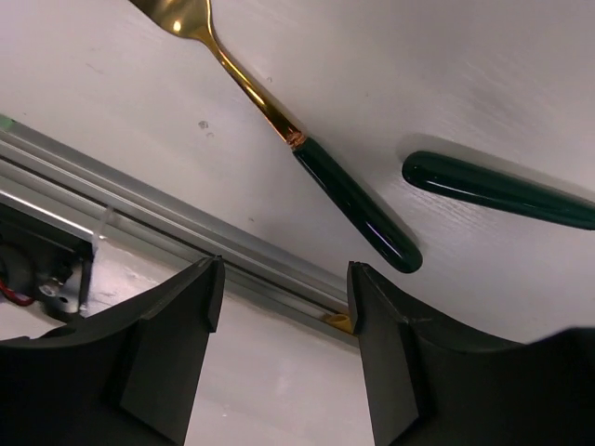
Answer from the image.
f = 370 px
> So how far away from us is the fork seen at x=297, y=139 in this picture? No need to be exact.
~15 cm
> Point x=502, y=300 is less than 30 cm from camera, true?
Yes
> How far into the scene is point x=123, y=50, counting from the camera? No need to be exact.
~14 cm
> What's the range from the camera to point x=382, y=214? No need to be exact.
~16 cm
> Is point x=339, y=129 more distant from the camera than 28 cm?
No
